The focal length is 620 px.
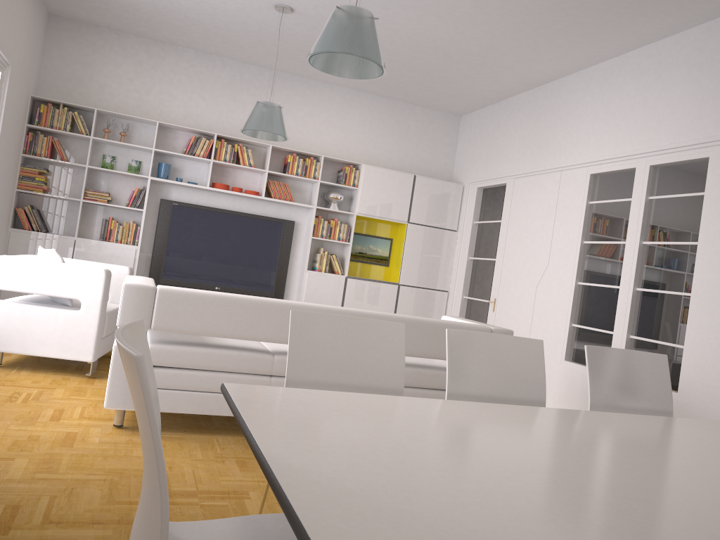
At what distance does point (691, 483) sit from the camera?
1.49 meters

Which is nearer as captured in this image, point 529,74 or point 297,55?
point 529,74

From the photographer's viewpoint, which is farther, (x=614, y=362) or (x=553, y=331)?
(x=553, y=331)

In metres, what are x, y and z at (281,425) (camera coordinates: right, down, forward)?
(-0.18, 0.40, 1.47)

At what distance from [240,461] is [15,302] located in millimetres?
2480

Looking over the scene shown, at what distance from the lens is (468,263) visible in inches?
321

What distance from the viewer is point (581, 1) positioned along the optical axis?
499 centimetres

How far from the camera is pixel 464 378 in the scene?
2538 mm

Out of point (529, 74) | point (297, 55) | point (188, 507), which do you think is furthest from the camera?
point (297, 55)

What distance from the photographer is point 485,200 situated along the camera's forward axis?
8461mm

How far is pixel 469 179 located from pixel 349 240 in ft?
6.04

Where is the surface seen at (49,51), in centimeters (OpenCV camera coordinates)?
(-356, -235, 715)

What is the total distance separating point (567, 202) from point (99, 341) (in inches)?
180

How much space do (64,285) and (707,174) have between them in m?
4.98

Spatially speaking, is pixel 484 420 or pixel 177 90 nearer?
pixel 484 420

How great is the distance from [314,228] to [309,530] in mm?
7056

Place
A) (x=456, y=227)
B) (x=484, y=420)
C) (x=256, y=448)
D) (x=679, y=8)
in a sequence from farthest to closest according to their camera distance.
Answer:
(x=456, y=227) → (x=679, y=8) → (x=484, y=420) → (x=256, y=448)

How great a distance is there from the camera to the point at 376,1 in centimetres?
554

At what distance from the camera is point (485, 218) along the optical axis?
846 cm

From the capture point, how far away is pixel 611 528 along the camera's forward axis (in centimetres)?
111

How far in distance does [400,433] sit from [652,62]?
517 cm

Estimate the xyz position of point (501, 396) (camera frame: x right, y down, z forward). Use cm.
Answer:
(59, 58, 260)

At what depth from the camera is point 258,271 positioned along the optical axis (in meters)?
7.84
